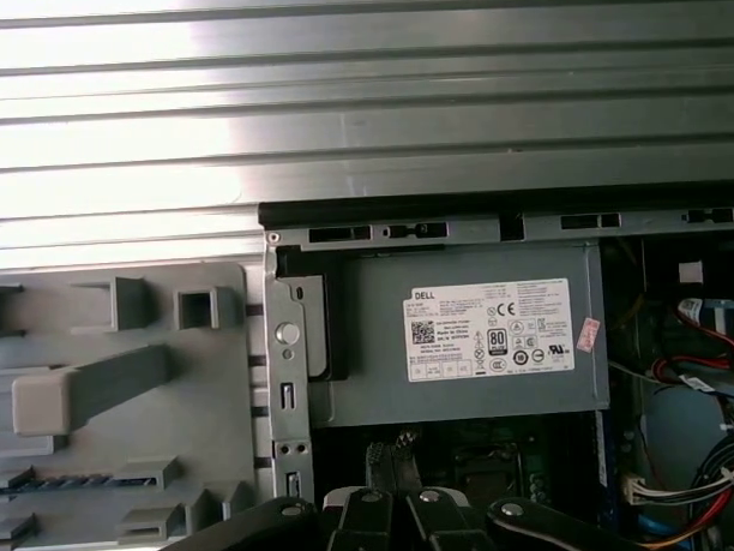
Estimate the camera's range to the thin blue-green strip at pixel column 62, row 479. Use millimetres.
351 mm
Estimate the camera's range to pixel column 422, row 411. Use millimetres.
216 mm
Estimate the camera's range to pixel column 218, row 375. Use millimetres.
364 mm
